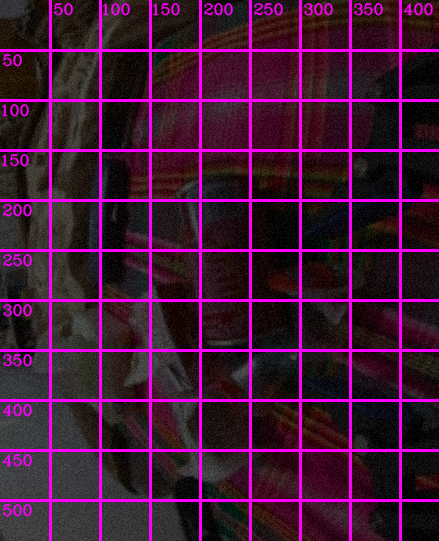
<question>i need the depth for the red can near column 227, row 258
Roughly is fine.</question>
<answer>about 13 centimetres</answer>
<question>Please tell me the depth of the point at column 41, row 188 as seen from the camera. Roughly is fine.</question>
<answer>about 86 centimetres</answer>
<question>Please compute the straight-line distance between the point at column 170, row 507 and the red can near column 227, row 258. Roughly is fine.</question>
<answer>about 140 centimetres</answer>
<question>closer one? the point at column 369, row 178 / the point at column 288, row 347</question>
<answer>the point at column 369, row 178</answer>
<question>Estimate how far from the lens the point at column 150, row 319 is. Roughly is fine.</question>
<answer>about 18 centimetres</answer>
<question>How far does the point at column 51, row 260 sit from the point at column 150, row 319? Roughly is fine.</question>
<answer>about 87 centimetres</answer>
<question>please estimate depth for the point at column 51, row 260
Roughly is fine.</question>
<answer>about 85 centimetres</answer>
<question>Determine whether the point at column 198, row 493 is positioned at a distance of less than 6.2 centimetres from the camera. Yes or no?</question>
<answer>no</answer>
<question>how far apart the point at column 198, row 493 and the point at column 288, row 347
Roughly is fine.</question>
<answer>about 10 centimetres</answer>
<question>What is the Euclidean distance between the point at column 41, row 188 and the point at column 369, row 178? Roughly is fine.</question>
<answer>about 110 centimetres</answer>
